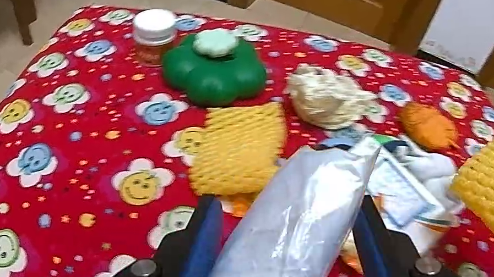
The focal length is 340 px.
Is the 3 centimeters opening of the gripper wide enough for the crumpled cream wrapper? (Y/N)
N

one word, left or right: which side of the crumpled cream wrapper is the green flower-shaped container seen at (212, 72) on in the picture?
left

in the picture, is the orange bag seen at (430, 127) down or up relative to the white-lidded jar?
down

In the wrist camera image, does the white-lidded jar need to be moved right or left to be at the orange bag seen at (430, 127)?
right

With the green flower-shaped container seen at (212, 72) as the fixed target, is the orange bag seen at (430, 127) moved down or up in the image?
up

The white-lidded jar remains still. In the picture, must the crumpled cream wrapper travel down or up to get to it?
up

